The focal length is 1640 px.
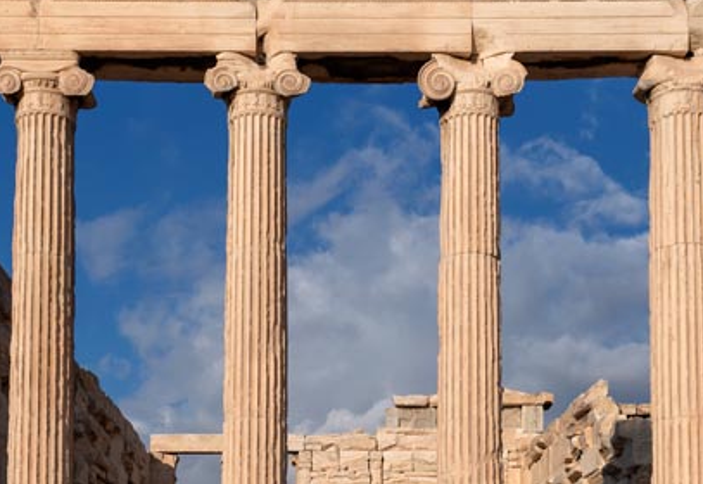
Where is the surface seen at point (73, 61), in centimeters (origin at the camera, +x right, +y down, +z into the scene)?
(-303, -196, 1811)

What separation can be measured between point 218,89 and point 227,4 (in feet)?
3.04

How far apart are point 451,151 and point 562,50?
5.37 ft

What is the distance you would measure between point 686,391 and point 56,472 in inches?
267

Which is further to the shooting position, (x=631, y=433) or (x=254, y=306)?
(x=631, y=433)

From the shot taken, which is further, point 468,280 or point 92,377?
point 92,377

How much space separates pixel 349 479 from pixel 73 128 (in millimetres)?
22703

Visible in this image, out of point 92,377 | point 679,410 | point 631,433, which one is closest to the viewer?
point 679,410

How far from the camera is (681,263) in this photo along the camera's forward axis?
17594 mm

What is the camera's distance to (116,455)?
29.7 metres

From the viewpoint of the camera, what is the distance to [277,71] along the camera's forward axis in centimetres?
1806

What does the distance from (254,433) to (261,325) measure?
1.15m

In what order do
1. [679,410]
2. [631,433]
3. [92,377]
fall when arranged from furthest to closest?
1. [92,377]
2. [631,433]
3. [679,410]

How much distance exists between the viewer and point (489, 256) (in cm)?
1773

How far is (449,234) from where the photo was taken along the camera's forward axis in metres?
17.8

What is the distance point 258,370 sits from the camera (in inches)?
687

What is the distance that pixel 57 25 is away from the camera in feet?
59.5

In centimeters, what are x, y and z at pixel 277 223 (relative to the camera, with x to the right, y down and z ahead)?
(-81, -19, 1788)

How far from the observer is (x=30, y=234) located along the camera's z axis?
58.3 ft

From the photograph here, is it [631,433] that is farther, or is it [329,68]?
[631,433]

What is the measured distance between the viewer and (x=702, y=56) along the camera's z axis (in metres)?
18.1

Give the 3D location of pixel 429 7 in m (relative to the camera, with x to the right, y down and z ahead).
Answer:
(0.85, -2.55, 18.13)

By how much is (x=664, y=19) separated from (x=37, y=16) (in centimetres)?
685
